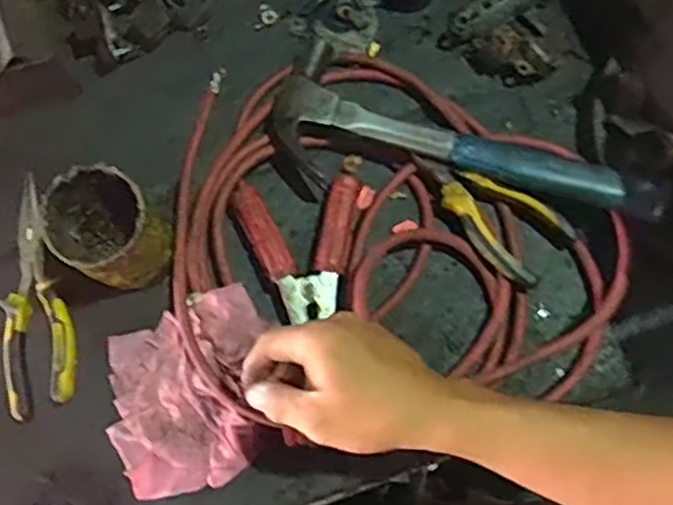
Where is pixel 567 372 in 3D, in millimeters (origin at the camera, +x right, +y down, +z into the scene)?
(195, 101, 594)

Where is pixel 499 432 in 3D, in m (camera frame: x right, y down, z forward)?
(0.095, 0.104, 0.408)

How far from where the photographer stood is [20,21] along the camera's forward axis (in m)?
0.580

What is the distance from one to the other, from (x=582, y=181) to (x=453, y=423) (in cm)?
26.3

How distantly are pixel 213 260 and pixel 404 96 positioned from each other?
0.761ft

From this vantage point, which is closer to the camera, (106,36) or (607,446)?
(607,446)

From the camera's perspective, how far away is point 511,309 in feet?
1.935

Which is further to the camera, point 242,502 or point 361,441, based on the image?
point 242,502

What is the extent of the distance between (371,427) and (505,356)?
19.9 centimetres

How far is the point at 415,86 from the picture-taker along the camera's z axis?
0.647 metres

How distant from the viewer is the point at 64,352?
581mm

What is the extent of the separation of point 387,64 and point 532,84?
0.138 meters

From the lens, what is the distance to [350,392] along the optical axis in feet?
1.369

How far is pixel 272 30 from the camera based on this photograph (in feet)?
2.199

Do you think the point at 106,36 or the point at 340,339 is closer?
the point at 340,339

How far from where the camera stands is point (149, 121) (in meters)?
0.659

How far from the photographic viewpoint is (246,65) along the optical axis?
0.667 metres

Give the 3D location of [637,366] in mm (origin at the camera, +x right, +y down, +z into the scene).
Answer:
(256, 97, 598)

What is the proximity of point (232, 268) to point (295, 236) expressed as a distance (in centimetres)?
6.3

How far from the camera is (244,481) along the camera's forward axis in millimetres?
578

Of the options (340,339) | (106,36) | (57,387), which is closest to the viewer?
(340,339)

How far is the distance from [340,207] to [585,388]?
0.841 ft

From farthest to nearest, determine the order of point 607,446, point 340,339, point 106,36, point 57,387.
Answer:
point 106,36, point 57,387, point 340,339, point 607,446
